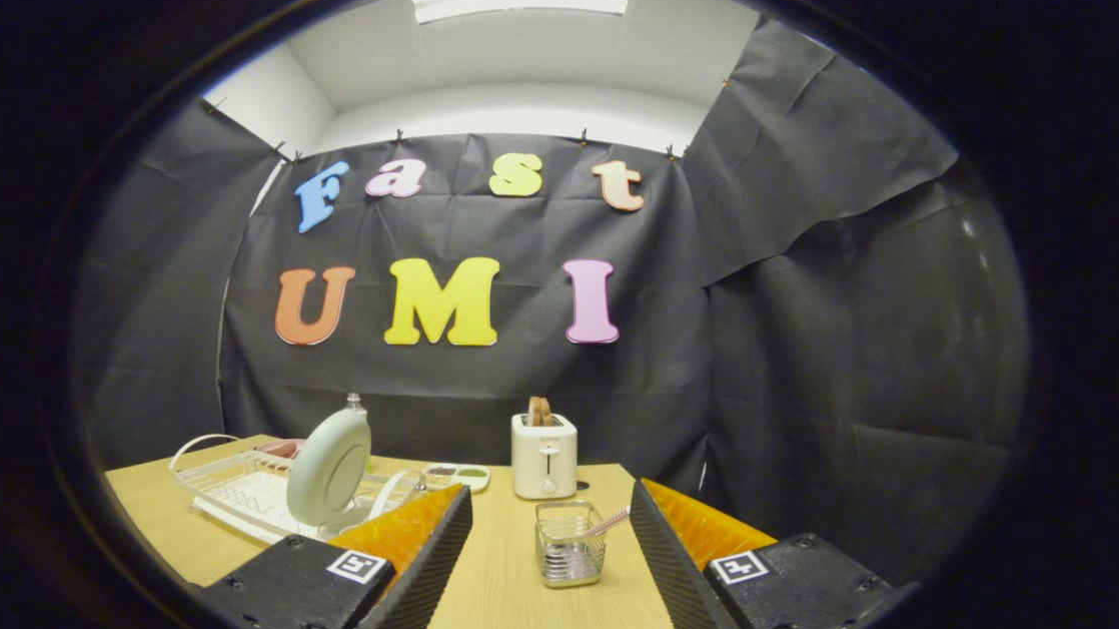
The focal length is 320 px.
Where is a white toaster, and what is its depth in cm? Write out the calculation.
Position in the image: (543, 455)
Endpoints: (511, 456), (577, 456)
Apparent span = 577 − 511 = 66 px
Physical span ≈ 12.3 cm
Depth = focal length × physical span / apparent span = 320 × 12.3 / 66 = 59.6 cm
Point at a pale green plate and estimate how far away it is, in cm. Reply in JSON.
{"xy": [329, 468], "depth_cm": 29.3}
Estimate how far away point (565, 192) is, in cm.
98.1
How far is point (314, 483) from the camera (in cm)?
26.1
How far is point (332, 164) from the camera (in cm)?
81.9
